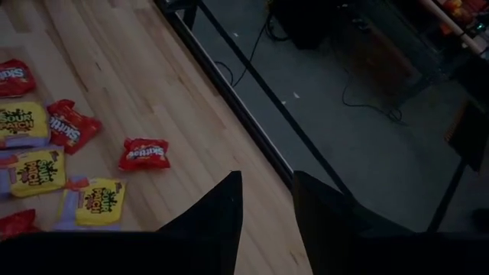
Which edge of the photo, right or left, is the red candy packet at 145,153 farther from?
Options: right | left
right
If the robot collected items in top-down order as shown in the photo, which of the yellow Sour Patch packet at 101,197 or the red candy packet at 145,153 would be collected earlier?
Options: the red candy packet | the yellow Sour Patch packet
the red candy packet
